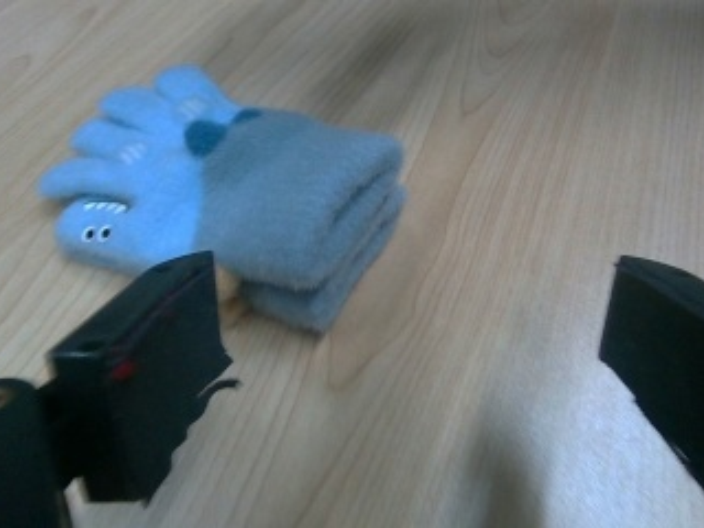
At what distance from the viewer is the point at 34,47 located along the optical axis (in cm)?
25.4

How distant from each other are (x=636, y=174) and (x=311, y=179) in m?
0.123

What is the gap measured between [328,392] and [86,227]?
0.095m

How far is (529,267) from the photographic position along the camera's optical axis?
152mm

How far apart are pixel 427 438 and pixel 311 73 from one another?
0.560 feet

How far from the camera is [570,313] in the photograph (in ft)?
0.464

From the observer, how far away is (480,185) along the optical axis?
174 mm

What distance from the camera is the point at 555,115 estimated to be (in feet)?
0.636

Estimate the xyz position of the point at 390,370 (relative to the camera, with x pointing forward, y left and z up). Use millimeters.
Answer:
(136, -11, -30)

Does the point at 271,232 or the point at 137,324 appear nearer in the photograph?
the point at 137,324

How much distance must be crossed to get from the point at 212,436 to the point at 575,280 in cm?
11.7

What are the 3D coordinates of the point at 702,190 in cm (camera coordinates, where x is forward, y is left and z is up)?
(16.5, -12.5, 2.6)

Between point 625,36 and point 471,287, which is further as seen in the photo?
point 625,36

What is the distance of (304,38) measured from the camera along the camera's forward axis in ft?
0.787

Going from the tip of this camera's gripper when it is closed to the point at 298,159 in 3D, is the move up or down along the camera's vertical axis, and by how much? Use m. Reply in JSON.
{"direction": "up", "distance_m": 0.038}

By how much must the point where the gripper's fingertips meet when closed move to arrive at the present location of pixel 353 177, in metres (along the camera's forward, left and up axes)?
(0.019, 0.013, 0.032)

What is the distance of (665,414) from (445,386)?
61mm

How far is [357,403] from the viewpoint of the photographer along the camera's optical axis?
0.131 metres

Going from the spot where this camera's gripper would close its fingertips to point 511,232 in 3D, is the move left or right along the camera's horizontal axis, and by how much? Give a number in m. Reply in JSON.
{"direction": "right", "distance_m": 0.041}

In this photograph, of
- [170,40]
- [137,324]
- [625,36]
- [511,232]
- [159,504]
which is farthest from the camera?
[170,40]

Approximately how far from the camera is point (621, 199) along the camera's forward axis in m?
0.166

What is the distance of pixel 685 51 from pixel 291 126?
0.191m

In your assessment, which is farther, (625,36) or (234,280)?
(625,36)

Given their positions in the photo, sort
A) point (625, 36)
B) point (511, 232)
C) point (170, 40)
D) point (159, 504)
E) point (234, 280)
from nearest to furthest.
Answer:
point (159, 504), point (234, 280), point (511, 232), point (625, 36), point (170, 40)

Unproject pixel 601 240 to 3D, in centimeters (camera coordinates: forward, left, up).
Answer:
(15.6, -8.3, 0.8)

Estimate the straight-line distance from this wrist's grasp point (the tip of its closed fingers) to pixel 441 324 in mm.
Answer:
35

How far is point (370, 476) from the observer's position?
0.120 m
